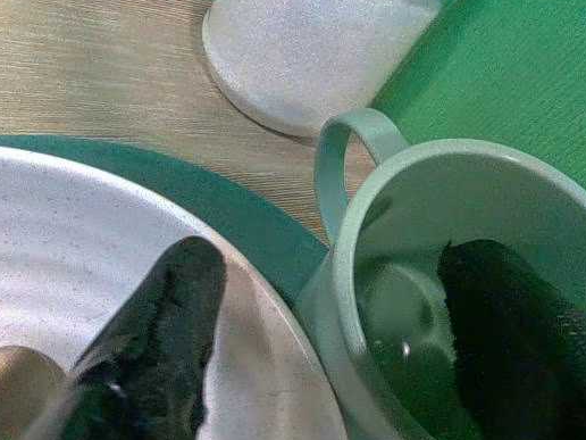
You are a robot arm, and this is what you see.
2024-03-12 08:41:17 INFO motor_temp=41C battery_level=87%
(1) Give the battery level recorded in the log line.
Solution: 87%
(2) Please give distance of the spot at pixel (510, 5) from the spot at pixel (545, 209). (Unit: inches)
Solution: 4.8 inches
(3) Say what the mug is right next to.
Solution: The mug is right next to a large whitish dish.
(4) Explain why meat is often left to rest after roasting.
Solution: Resting lets the juices settle back through the meat, so less runs out when it is cut.
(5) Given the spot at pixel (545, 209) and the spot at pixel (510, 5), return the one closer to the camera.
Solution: the spot at pixel (545, 209)
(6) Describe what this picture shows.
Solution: A close-up from a gripper shows its dark fingers over a pale green mug and a whitish dish, with a white object and a bright green surface behind them.
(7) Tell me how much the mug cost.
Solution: I can't tell the mug's price from a photo.
